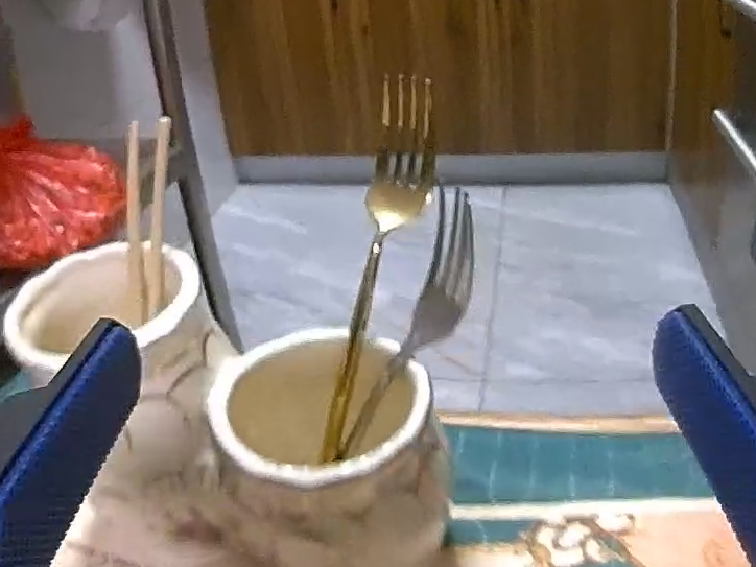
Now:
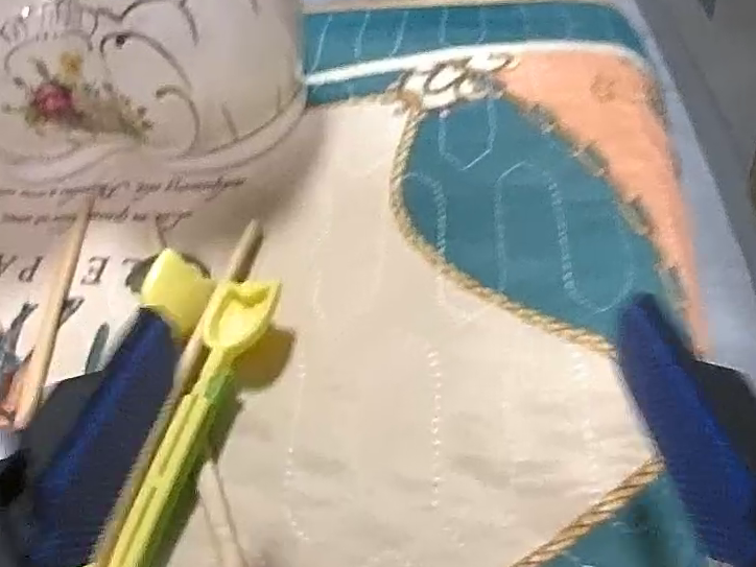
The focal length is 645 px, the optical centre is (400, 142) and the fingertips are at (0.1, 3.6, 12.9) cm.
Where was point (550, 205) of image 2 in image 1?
out of view
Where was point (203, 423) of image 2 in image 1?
out of view
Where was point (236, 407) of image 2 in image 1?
out of view
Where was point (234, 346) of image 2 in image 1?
out of view
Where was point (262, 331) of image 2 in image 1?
out of view
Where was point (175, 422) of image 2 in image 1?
out of view
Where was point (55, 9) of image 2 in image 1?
[218, 476]
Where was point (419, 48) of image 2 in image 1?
[550, 495]
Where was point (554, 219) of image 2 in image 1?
out of view
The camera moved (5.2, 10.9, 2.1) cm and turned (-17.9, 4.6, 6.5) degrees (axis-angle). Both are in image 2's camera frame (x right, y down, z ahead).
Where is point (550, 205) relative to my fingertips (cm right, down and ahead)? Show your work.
Same point in image 1: out of view, so can't triangulate
Depth: about 20.5 cm
Right of the camera = (x - centre x) * depth / focal length = (550 - 400) * 20.5 / 645 = 4.8 cm
Down from the camera = (y - centre y) * depth / focal length = (205 - 142) * 20.5 / 645 = 2.0 cm
Offset = (right, down, depth) - fingertips = (4.8, 2.0, 20.5) - (0.1, 3.6, 12.9) = (4.7, -1.6, 7.6) cm
Between the fingers? no
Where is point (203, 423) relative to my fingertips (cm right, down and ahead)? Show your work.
Same point in image 1: out of view, so can't triangulate
Depth: about 15.5 cm
Right of the camera: about -5.3 cm
Down from the camera: about 7.5 cm
Offset = (right, down, depth) - fingertips = (-5.3, 7.5, 15.5) - (0.1, 3.6, 12.9) = (-5.4, 3.9, 2.6) cm
Between the fingers? no
